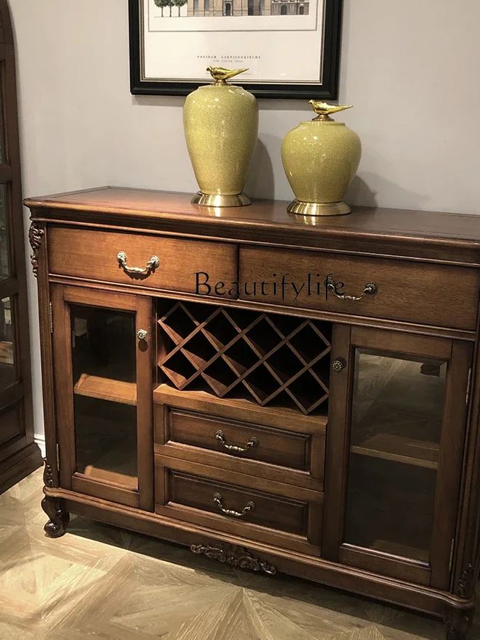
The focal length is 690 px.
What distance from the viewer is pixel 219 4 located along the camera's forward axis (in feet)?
6.71

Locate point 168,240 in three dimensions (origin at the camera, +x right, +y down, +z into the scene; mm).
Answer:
(-191, -214, 1852)

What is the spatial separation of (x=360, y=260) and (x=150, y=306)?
0.62 metres

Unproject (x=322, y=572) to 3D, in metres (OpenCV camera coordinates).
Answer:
(0.23, 0.68, 1.91)

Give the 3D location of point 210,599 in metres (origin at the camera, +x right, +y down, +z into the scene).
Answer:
(-0.08, 0.79, 2.02)

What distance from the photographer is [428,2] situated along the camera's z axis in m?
1.83

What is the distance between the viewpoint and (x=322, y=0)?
1.92m

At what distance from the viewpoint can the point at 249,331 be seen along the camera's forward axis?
1.90 m

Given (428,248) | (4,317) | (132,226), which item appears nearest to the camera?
(428,248)

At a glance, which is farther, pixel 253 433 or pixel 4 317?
pixel 4 317

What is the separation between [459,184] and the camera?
1.92 metres

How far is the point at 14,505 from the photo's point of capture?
2.47m

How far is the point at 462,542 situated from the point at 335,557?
1.13 ft

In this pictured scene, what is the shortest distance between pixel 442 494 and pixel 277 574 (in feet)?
2.03

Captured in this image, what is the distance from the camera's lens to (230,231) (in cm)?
176

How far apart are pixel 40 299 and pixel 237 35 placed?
99 cm

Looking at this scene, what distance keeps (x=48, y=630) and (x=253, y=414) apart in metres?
0.78

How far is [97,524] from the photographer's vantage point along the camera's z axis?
7.74 ft

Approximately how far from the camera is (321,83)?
6.50 ft

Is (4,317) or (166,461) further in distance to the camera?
(4,317)

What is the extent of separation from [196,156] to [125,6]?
65 centimetres

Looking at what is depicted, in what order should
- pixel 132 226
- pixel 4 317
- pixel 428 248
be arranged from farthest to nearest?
pixel 4 317 → pixel 132 226 → pixel 428 248
